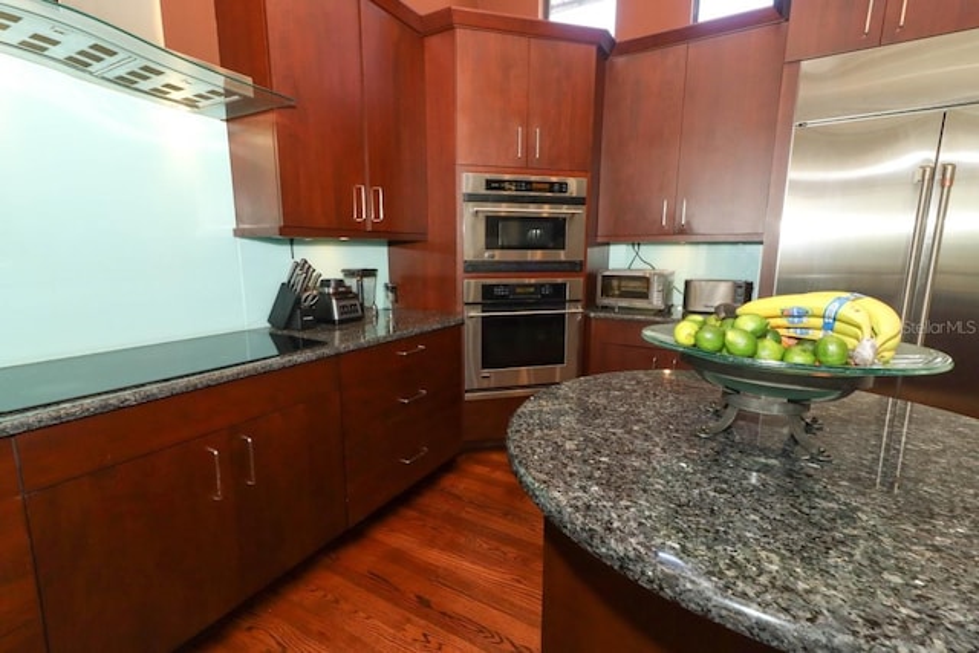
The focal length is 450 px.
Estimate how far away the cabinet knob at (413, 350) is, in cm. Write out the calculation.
Edge pixels: (398, 355), (425, 345)
Real span ≈ 13.7 cm
Apparent span = √((425 − 398)² + (355 − 345)²) = 29 px
Depth = focal length × real span ÷ apparent span = 450 × 13.7 ÷ 29 = 212.6 cm
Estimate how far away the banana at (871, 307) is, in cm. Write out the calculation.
Edge pixels: (817, 291), (893, 343)
Real span ≈ 16.2 cm
Apparent span = √((893 − 817)² + (343 − 291)²) = 92 px
Depth = focal length × real span ÷ apparent span = 450 × 16.2 ÷ 92 = 79.2 cm
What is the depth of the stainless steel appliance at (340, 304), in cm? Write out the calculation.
Edge pixels: (316, 304), (362, 304)
Real span ≈ 22.2 cm
Apparent span = 362 − 316 = 46 px
Depth = focal length × real span ÷ apparent span = 450 × 22.2 ÷ 46 = 217.2 cm
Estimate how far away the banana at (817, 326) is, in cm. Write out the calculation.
Edge pixels: (770, 326), (870, 332)
Real span ≈ 18.7 cm
Apparent span = √((870 − 770)² + (332 − 326)²) = 100 px
Depth = focal length × real span ÷ apparent span = 450 × 18.7 ÷ 100 = 84.2 cm
